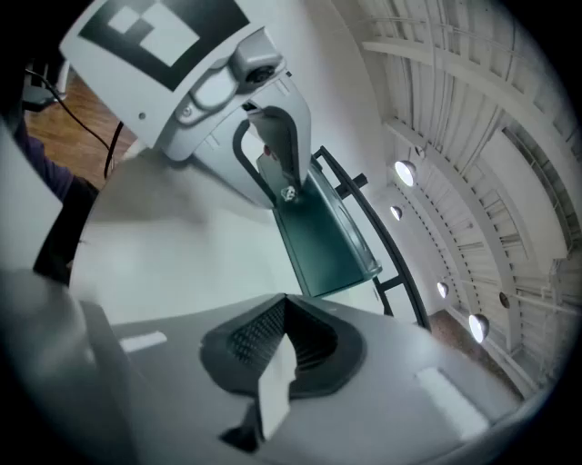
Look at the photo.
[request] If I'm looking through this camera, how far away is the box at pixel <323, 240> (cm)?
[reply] About 15.5 cm from the camera.
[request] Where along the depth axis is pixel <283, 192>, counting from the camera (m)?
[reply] About 0.194 m from the camera.
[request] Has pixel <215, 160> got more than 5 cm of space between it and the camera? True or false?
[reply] true
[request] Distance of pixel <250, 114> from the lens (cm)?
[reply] About 10.7 cm.
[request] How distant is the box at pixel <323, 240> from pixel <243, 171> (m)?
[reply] It's about 0.111 m.
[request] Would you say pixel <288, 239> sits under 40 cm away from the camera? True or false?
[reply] true
